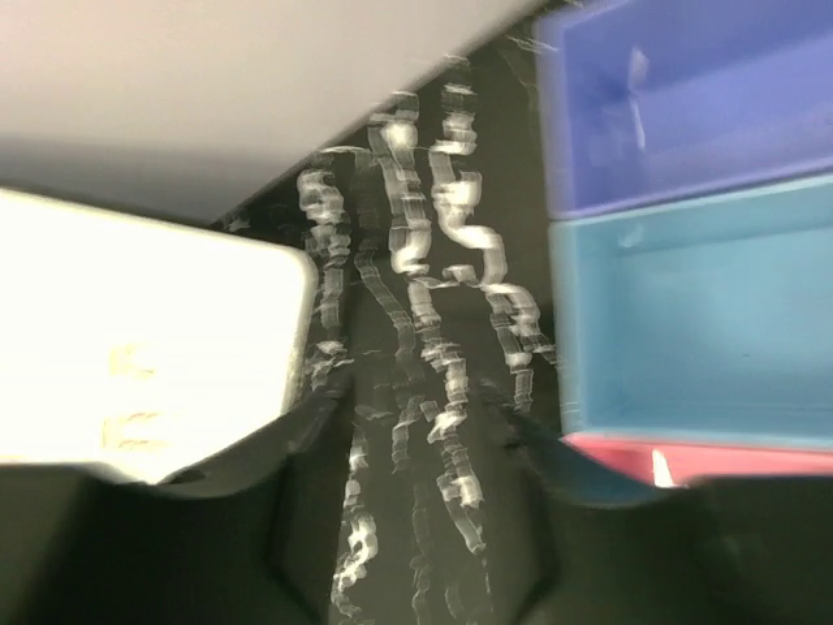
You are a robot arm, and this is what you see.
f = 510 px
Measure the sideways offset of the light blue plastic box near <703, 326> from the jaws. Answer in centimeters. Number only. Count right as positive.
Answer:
12.0
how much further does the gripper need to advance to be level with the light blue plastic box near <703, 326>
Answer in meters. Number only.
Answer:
0.051
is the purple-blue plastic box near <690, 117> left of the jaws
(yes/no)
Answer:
no
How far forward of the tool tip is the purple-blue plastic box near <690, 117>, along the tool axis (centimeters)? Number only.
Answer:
12.3
